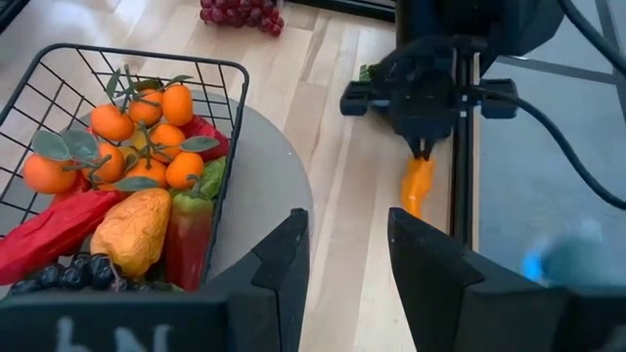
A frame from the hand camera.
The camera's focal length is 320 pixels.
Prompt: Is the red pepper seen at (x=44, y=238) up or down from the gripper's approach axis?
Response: down

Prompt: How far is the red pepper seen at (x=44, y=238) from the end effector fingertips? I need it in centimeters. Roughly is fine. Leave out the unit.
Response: 31

